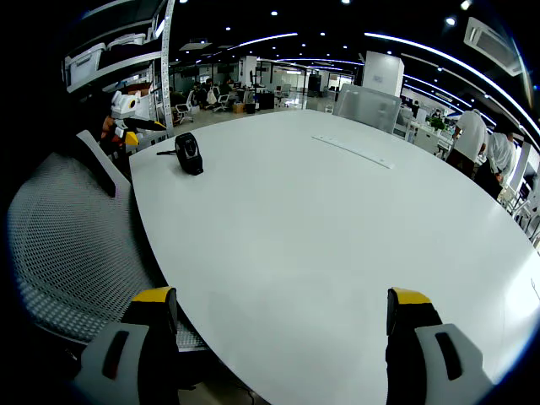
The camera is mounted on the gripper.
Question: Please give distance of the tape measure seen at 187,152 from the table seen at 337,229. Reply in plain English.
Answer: About 35.5 cm.

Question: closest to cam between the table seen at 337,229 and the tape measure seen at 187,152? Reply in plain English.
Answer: The closer one is the table.

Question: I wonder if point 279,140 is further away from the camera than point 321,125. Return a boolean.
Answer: false

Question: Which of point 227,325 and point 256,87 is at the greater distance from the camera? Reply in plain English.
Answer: Point 256,87.

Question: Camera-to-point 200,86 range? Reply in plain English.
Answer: Around 431.4 cm.

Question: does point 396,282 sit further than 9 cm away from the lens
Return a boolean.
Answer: true

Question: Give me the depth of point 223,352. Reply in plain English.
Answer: Around 13.0 cm.

